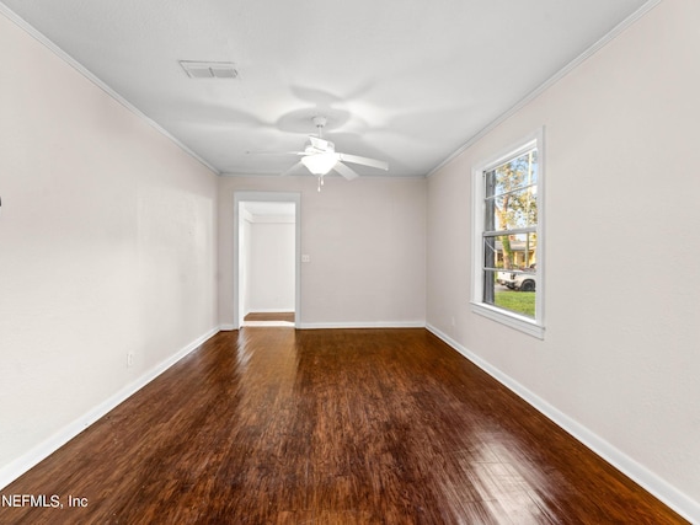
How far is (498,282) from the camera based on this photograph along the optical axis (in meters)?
3.96

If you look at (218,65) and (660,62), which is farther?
(218,65)

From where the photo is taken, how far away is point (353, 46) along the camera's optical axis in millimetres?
2200

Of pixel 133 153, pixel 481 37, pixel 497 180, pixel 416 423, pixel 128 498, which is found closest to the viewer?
pixel 128 498

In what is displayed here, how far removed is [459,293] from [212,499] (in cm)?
357

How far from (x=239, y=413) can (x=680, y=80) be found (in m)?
3.37

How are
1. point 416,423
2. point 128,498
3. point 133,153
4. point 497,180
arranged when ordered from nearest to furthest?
1. point 128,498
2. point 416,423
3. point 133,153
4. point 497,180

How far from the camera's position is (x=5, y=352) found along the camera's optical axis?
1826 mm

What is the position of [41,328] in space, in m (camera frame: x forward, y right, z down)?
(2.07, -1.86, 0.40)

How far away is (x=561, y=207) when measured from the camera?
8.49 ft

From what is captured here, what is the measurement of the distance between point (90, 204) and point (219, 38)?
1509 mm

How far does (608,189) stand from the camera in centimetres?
217

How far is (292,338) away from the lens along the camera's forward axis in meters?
5.18

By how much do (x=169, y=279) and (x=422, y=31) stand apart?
340cm

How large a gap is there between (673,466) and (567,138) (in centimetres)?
205

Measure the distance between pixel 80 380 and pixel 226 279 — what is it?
3.30 m

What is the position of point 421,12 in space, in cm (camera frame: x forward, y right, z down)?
(192, 39, -137)

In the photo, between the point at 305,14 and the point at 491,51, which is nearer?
the point at 305,14

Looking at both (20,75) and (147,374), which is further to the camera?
(147,374)

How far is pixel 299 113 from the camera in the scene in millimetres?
3242

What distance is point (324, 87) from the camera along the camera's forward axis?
9.03ft

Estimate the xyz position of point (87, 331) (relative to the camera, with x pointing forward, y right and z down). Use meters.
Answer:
(2.49, -1.89, 0.50)

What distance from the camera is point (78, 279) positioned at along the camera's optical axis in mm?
2390
